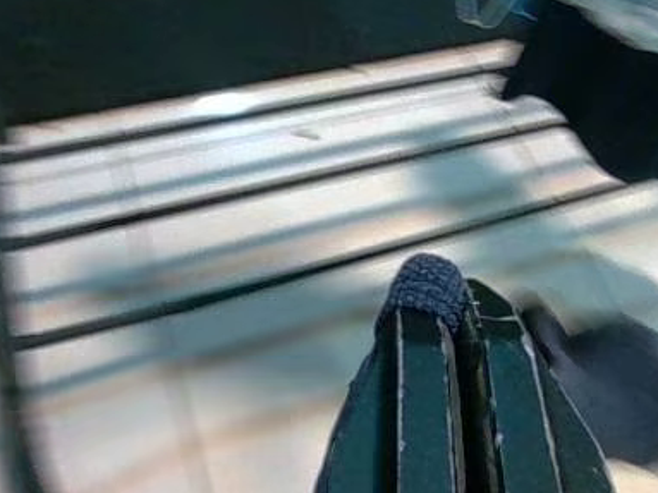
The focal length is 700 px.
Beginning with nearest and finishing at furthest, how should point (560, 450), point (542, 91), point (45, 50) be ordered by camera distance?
point (560, 450) → point (542, 91) → point (45, 50)

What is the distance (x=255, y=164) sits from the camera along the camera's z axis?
3.077 ft

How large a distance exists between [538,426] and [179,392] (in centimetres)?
76.3

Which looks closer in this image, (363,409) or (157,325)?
(363,409)

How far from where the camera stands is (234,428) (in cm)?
78.8

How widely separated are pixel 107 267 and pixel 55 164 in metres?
0.163

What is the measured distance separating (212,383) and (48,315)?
20.1cm

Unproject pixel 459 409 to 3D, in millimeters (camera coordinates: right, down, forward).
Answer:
(15, 18, 78)

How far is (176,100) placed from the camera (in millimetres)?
977

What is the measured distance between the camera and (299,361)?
827mm

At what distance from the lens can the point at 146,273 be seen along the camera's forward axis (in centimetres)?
85.8

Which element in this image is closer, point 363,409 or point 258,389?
point 363,409

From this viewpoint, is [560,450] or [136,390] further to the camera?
[136,390]

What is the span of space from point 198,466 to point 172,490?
3.3cm

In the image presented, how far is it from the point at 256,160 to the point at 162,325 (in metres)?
0.251

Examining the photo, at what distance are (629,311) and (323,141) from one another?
1.552ft

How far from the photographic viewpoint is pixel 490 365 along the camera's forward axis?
81 mm

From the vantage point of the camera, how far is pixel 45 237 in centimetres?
74.6

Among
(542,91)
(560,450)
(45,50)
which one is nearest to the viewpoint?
(560,450)

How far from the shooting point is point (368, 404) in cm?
7.8

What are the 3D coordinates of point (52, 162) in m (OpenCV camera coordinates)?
(-0.345, -0.108, 0.919)

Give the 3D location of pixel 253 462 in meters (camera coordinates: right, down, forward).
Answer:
(-0.078, 0.230, 0.772)

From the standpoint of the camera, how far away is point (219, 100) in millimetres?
983
